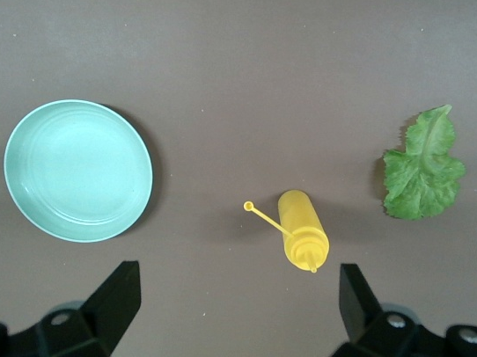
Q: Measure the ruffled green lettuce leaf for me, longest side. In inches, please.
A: around 5.4 in
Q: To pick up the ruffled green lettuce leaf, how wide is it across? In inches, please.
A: around 3.7 in
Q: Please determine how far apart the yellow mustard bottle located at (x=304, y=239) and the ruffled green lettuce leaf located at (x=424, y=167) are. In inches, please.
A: around 9.0 in
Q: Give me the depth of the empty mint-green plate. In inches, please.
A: around 18.7 in
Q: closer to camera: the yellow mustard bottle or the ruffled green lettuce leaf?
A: the yellow mustard bottle
